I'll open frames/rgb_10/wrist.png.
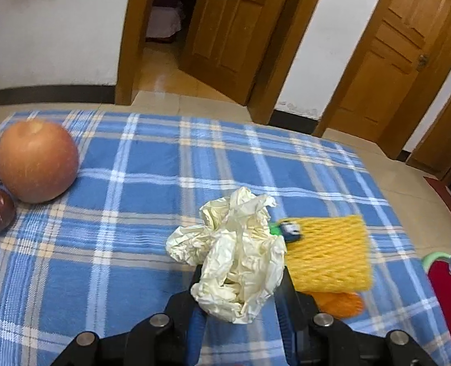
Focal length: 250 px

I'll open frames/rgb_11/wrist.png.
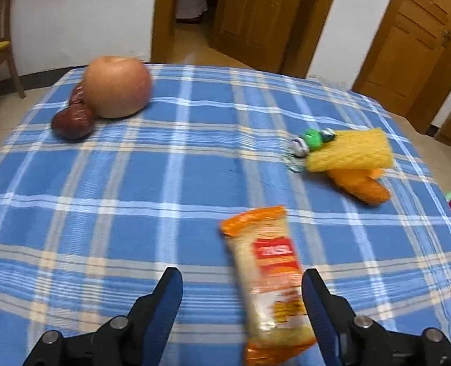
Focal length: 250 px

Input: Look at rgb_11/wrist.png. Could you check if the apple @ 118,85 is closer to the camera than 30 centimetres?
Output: yes
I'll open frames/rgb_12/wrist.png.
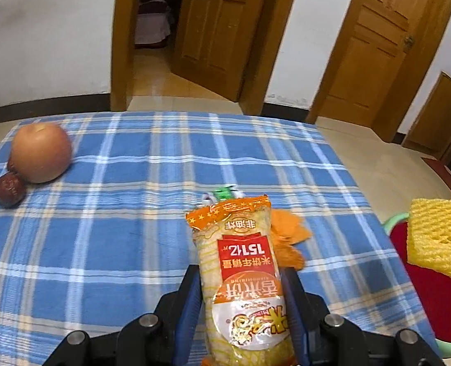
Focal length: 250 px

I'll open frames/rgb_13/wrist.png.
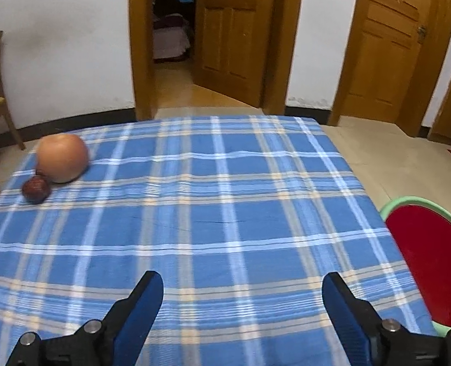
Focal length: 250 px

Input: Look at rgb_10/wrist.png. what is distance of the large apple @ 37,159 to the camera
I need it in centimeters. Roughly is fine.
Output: 15
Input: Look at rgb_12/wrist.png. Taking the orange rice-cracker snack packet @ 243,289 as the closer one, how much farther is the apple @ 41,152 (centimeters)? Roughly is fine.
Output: 11
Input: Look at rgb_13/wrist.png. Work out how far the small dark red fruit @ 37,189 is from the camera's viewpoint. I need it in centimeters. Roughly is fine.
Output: 26
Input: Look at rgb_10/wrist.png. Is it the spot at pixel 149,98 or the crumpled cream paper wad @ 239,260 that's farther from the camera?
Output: spot at pixel 149,98
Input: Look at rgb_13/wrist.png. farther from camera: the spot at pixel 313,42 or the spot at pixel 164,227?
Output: spot at pixel 313,42
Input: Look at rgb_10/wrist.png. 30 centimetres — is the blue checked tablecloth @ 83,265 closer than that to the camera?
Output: yes
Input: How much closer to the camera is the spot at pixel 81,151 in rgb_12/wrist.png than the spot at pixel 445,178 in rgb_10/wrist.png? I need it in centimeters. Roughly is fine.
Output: 180
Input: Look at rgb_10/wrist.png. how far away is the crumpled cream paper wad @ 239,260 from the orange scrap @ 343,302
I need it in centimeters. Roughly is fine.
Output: 11
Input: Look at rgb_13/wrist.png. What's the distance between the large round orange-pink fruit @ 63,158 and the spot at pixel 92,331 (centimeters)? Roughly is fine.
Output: 28
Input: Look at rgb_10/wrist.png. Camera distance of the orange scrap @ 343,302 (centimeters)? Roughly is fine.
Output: 15
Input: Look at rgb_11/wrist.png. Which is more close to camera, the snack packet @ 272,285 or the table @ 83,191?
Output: snack packet
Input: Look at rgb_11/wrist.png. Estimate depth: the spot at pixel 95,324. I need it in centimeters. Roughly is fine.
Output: 12
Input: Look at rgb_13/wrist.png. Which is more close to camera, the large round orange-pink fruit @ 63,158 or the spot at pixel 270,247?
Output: spot at pixel 270,247
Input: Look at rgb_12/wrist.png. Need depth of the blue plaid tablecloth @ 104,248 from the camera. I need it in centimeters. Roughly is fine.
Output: 20
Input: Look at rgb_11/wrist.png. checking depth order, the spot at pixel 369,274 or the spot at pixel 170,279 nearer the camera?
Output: spot at pixel 170,279
